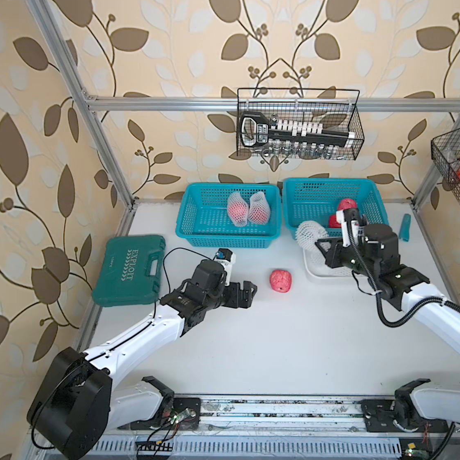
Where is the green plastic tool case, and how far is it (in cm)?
(130, 272), 96.5 cm
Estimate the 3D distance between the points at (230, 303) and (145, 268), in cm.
37.1
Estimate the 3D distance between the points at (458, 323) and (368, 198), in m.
0.73
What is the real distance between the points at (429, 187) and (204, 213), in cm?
89.3
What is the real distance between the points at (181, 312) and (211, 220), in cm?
61.6
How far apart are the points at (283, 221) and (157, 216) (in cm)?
51.3
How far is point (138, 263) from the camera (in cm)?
99.1
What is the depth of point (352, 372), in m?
0.83
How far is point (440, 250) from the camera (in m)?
1.14
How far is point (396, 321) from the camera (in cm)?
55.0
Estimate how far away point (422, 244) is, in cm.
109.6
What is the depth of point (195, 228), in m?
1.13
